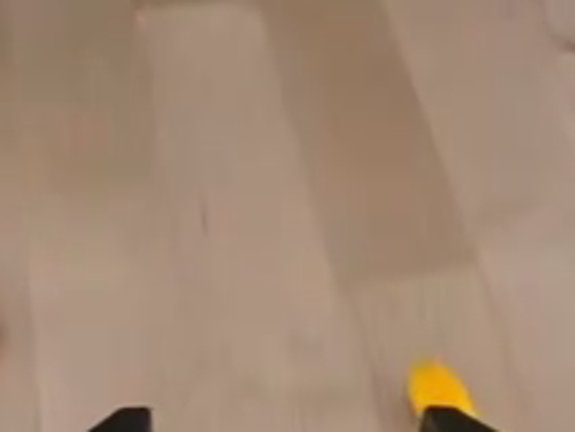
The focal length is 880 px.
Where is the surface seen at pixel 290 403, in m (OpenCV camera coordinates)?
(0.000, 0.055, 0.255)

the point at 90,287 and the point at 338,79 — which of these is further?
the point at 338,79

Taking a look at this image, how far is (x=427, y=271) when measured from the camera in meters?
0.286

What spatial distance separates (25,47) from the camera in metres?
0.326

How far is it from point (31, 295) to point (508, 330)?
149 mm

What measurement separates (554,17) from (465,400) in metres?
0.175

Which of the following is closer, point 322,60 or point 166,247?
point 166,247

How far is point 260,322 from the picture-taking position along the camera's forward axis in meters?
0.270

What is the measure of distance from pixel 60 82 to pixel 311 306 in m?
0.126

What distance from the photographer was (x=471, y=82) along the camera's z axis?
13.14 inches

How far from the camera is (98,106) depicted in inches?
12.30

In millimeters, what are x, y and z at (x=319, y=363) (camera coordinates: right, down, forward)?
(9, 45, 263)

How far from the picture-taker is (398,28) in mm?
347

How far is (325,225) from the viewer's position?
292 mm

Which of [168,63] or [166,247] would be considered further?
[168,63]

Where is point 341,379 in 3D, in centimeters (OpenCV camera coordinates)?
(1.6, 4.9, 26.1)

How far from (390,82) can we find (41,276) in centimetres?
14.5

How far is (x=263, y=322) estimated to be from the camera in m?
0.270

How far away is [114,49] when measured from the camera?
12.96 inches

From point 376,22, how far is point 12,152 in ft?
0.481

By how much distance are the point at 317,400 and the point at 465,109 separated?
12.8cm
